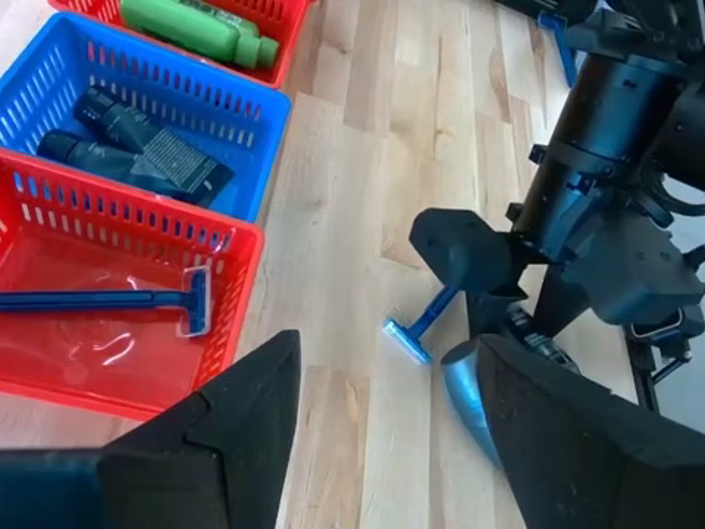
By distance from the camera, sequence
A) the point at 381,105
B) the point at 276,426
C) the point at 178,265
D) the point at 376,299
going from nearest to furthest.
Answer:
1. the point at 276,426
2. the point at 178,265
3. the point at 376,299
4. the point at 381,105

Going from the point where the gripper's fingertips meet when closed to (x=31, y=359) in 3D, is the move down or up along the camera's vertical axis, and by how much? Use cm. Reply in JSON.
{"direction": "down", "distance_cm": 3.0}

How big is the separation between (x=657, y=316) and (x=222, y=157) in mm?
296

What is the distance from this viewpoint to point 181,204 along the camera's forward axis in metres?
0.258

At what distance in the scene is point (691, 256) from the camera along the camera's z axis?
26.9 cm

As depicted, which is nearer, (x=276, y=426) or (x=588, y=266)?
(x=276, y=426)

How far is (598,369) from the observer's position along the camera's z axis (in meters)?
0.382

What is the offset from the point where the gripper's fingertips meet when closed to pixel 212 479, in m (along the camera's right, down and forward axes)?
(-0.025, 0.005, -0.054)

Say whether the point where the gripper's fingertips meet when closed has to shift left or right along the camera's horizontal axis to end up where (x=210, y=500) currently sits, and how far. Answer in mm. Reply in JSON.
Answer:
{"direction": "left", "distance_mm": 25}

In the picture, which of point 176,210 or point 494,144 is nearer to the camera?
point 176,210

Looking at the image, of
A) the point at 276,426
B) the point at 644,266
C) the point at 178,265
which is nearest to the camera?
the point at 276,426

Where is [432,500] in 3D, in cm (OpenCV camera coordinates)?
(4.9, 14.5, 28.9)

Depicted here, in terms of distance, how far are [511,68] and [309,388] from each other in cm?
44.7

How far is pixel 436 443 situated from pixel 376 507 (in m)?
0.058

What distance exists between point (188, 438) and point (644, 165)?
0.930 feet

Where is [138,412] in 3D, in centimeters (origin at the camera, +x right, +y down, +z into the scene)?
(-9.8, 6.7, 21.4)

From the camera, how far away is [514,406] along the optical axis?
0.087m

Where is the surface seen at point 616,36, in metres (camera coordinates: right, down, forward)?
(0.139, -0.121, 0.252)

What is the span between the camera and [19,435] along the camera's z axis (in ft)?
0.765

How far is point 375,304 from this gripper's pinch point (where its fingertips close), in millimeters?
231

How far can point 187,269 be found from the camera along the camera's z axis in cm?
29.1

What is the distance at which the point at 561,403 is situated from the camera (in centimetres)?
7.2

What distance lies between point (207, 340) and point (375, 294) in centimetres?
12.2

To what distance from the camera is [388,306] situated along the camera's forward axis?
0.343 meters

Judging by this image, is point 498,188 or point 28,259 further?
point 498,188

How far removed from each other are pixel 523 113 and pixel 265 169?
0.342 metres

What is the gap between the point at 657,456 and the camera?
0.057m
